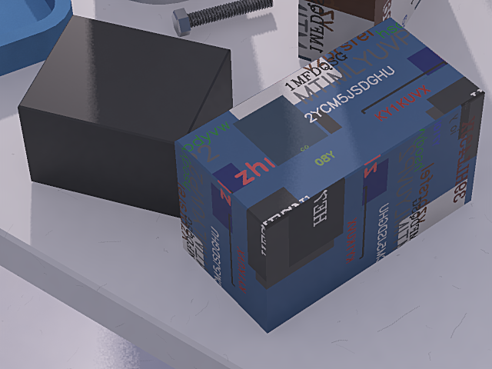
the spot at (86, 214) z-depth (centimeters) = 74.1
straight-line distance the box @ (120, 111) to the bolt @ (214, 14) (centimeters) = 12.4
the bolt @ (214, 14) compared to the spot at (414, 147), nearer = spot at (414, 147)
